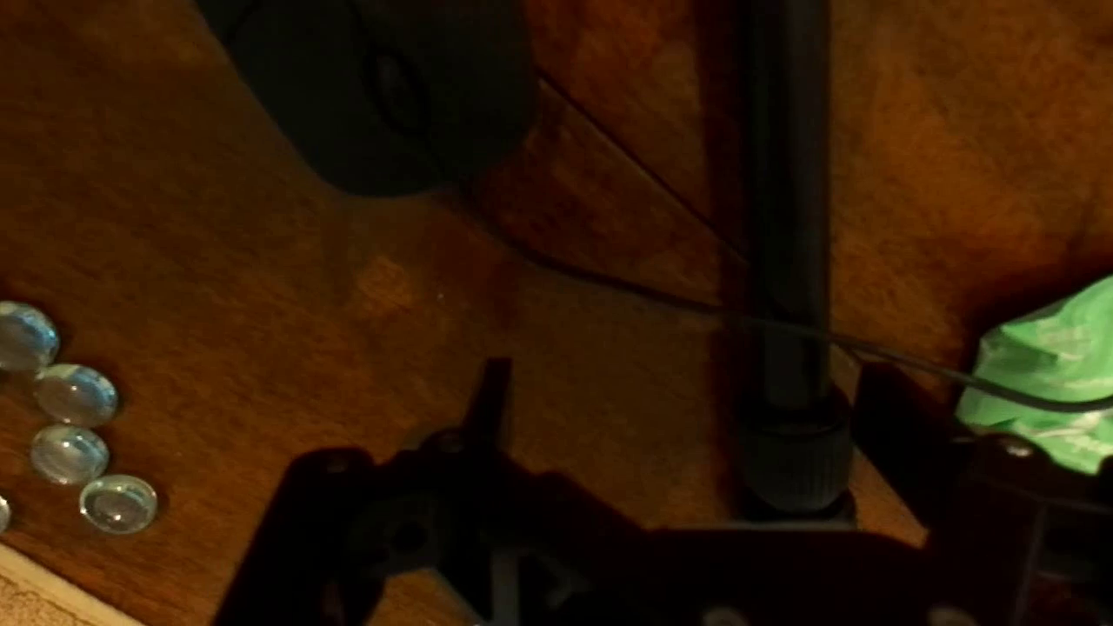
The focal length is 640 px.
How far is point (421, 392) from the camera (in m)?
0.190
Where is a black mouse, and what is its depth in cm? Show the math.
Pixel: (392, 81)
Edge pixels: (256, 97), (535, 97)
Apparent size = 535 - 256 = 279 px
Real size ≈ 5.8 cm
Distance = focal length · real size / apparent size = 640 · 5.8 / 279 = 13.3 cm
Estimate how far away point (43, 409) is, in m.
0.184
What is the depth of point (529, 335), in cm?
18.4
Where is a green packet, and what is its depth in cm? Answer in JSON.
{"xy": [1045, 353], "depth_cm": 17.1}
